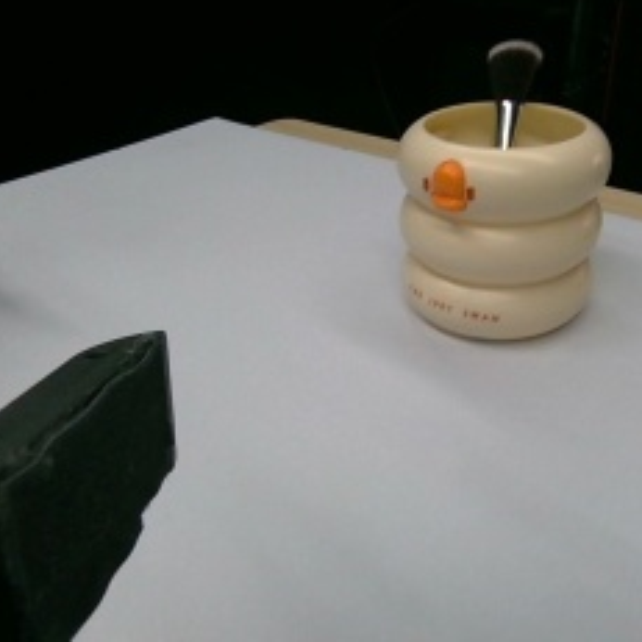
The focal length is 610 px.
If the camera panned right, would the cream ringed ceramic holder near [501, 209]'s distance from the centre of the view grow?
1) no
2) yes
1
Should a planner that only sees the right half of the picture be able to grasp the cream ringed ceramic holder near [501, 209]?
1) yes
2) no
1
